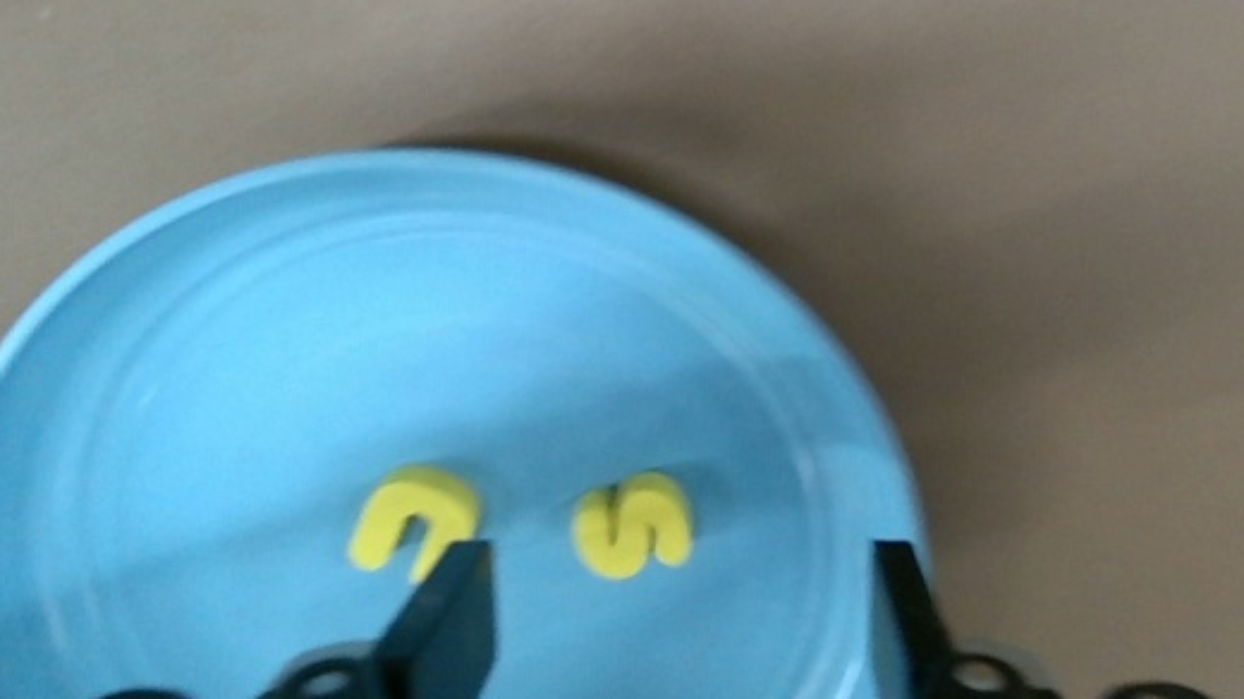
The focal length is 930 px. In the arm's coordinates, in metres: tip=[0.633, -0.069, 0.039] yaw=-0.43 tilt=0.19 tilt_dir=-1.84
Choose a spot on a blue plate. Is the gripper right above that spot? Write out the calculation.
Blue plate: at (180, 341)
Spot straight below the gripper: (685, 474)
Error right in the picture ≈ -0.100 m
Error up in the picture ≈ 0.036 m
Picture right, in the arm's axes = (cos(yaw), sin(yaw)) = (cos(-0.43), sin(-0.43)) = (0.909, -0.417)
Picture up, in the arm's axes = (-sin(yaw), cos(yaw)) = (0.417, 0.909)
Move = error right × picture right + error up × picture up = -0.100 × (0.909, -0.417) + 0.036 × (0.417, 0.909) = (-0.076, 0.074) m
New position = tip + move = (0.633, -0.069) + (-0.076, 0.074) = (0.557, 0.005) m
Length of the move = √((-0.076)² + 0.074²) = 0.106 m
Lined up (within 0.02 m)? 0.106 ≥ 0.02, so no
